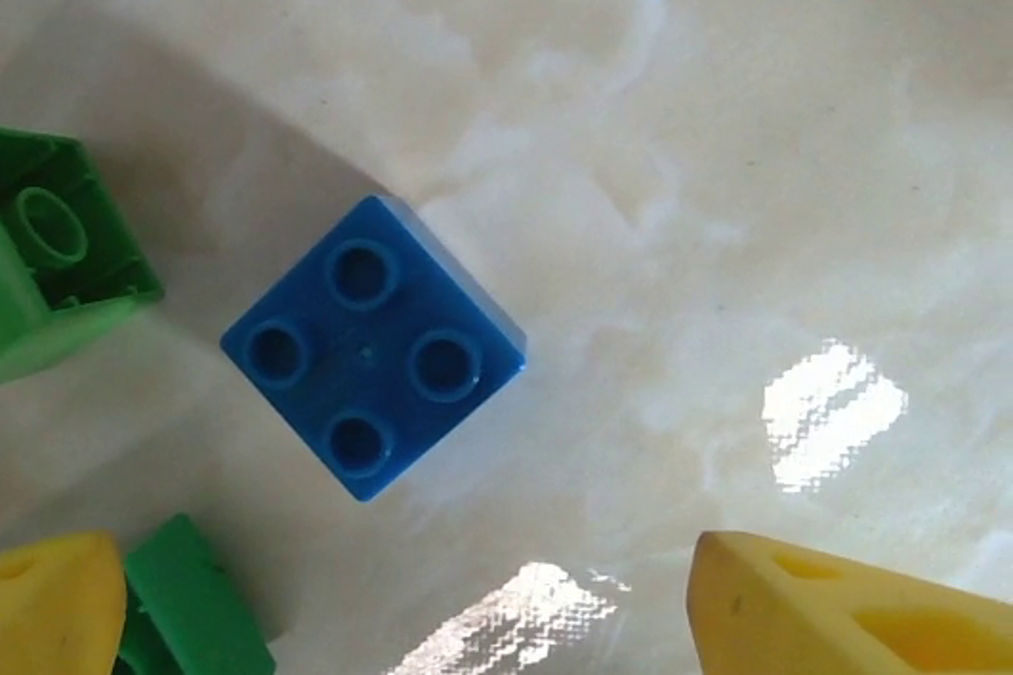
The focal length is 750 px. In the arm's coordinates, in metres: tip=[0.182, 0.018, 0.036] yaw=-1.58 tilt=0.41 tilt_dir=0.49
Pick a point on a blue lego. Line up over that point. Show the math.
Blue lego: pixel (374, 346)
Spot straight below the gripper: (443, 484)
Offset right in the picture ≈ -0.006 m
Offset up in the picture ≈ 0.026 m
Picture right, in the arm's axes = (cos(yaw), sin(yaw)) = (cos(-1.58), sin(-1.58)) = (-0.009, -1.000)
Picture up, in the arm's axes = (-sin(yaw), cos(yaw)) = (1.000, -0.009)
Move = offset right × picture right + offset up × picture up = -0.006 × (-0.009, -1.000) + 0.026 × (1.000, -0.009) = (0.026, 0.006) m
Goal = tip + move = (0.182, 0.018) + (0.026, 0.006) = (0.208, 0.024) m
Length of the move = √(0.026² + 0.006²) = 0.027 m
Already lined up (within 0.02 m)? 0.027 ≥ 0.02, so no
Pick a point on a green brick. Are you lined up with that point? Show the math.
Green brick: pixel (27, 264)
Spot straight below the gripper: (443, 484)
Offset right in the picture ≈ -0.058 m
Offset up in the picture ≈ 0.036 m
Picture right, in the arm's axes = (cos(yaw), sin(yaw)) = (cos(-1.58), sin(-1.58)) = (-0.009, -1.000)
Picture up, in the arm's axes = (-sin(yaw), cos(yaw)) = (1.000, -0.009)
Move = offset right × picture right + offset up × picture up = -0.058 × (-0.009, -1.000) + 0.036 × (1.000, -0.009) = (0.037, 0.058) m
Goal = tip + move = (0.182, 0.018) + (0.037, 0.058) = (0.219, 0.076) m
Length of the move = √(0.037² + 0.058²) = 0.069 m
Lined up (within 0.02 m)? 0.069 ≥ 0.02, so no
